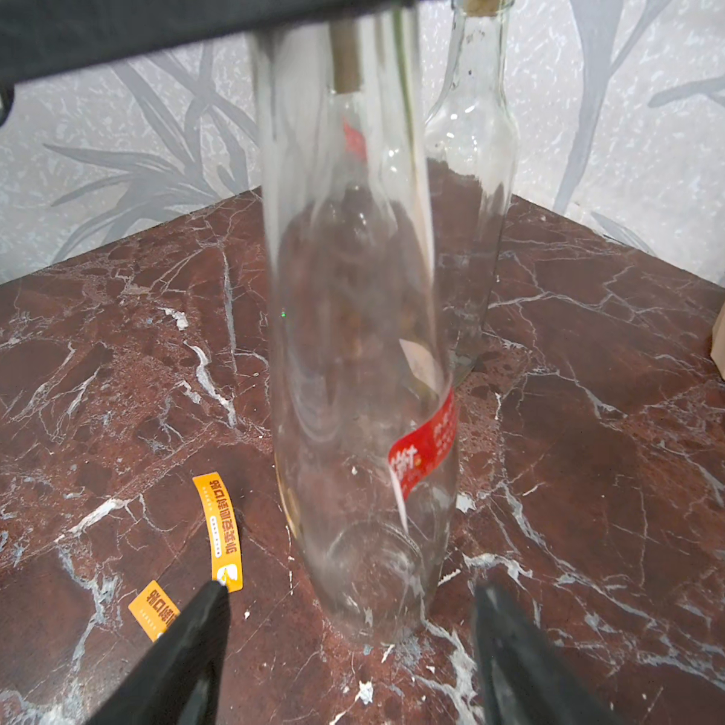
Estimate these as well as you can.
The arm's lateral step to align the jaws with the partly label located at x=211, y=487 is 99 mm left.
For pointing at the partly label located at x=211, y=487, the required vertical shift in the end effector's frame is down.
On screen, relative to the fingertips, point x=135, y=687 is lower.
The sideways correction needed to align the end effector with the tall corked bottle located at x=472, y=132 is 66 mm right.
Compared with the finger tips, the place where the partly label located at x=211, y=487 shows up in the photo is higher.
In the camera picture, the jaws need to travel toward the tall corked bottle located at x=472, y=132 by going up.
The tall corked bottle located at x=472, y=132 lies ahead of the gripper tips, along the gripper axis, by 192 mm.
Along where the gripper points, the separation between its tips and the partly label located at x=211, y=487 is 158 mm.
